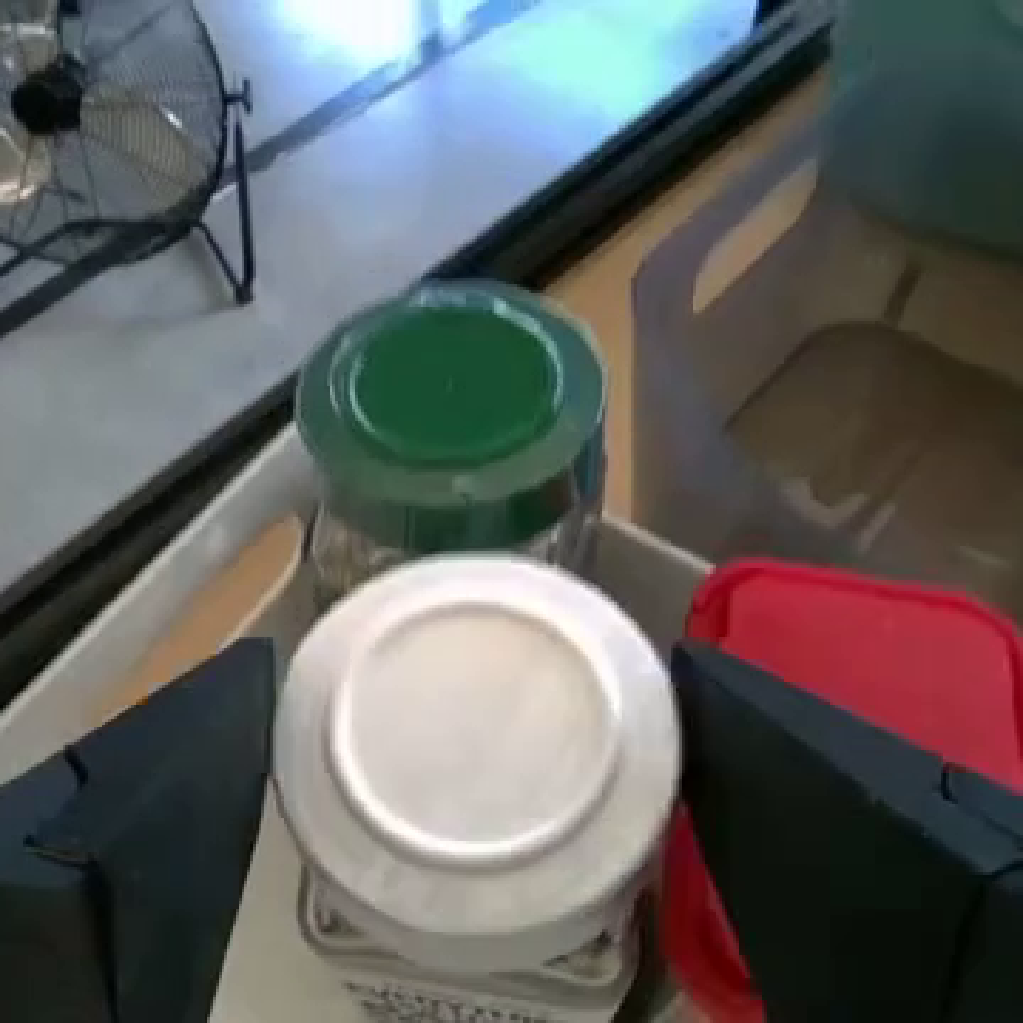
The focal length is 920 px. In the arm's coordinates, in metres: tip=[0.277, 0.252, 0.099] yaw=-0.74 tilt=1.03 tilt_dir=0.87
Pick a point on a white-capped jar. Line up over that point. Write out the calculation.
White-capped jar: pixel (478, 708)
Going straight down, the gripper lands at: (468, 681)
Gap right in the picture: about 0.000 m
Gap up in the picture: about -0.009 m
Picture right, in the arm's axes = (cos(yaw), sin(yaw)) = (cos(-0.74), sin(-0.74)) = (0.738, -0.674)
Picture up, in the arm's axes = (-sin(yaw), cos(yaw)) = (0.674, 0.738)
Move = gap right * picture right + gap up * picture up = 0.000 * (0.738, -0.674) + (-0.009) * (0.674, 0.738) = (-0.006, -0.007) m
Goal = tip + move = (0.277, 0.252) + (-0.006, -0.007) = (0.271, 0.245) m
Length of the move = sqrt((-0.006)^2 + (-0.007)^2) = 0.009 m
Lined up before the move (within 0.02 m)? 0.009 < 0.02, so yes
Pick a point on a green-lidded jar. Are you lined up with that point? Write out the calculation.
Green-lidded jar: pixel (450, 399)
Going straight down, the gripper lands at: (468, 681)
Gap right in the picture: about 0.000 m
Gap up in the picture: about 0.040 m
Picture right, in the arm's axes = (cos(yaw), sin(yaw)) = (cos(-0.74), sin(-0.74)) = (0.738, -0.674)
Picture up, in the arm's axes = (-sin(yaw), cos(yaw)) = (0.674, 0.738)
Move = gap right * picture right + gap up * picture up = 0.000 * (0.738, -0.674) + 0.040 * (0.674, 0.738) = (0.027, 0.030) m
Goal = tip + move = (0.277, 0.252) + (0.027, 0.030) = (0.304, 0.282) m
Length of the move = sqrt(0.027^2 + 0.030^2) = 0.040 m
Lined up (within 0.02 m)? 0.040 >= 0.02, so no
